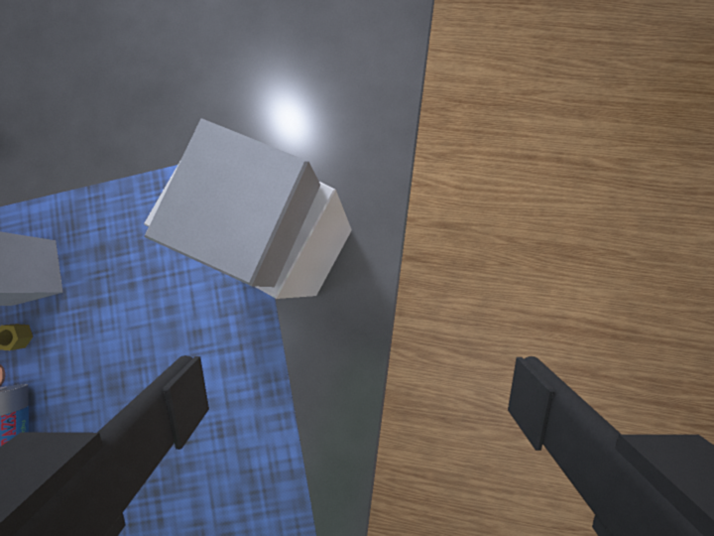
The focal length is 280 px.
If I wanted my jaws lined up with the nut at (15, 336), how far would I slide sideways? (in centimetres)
27.3 cm left
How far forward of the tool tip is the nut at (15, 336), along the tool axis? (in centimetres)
11.6 cm
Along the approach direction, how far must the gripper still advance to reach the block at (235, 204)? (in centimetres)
2.7 cm
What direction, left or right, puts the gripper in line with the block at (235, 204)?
Left
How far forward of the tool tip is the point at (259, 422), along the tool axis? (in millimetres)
92 mm
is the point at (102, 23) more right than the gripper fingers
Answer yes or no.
No
